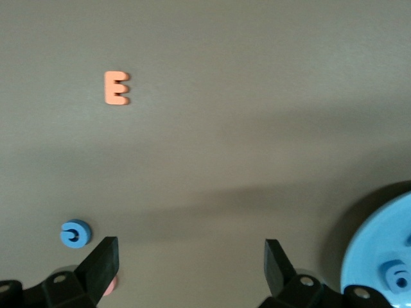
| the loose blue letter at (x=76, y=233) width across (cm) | 3.4 |
